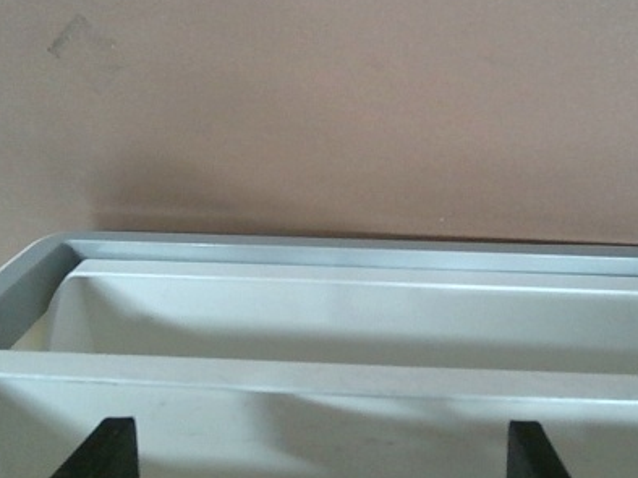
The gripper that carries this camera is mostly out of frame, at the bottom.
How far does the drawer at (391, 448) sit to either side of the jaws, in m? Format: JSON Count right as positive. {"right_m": 0.018}
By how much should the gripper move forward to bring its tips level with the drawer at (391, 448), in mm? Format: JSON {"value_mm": 13}
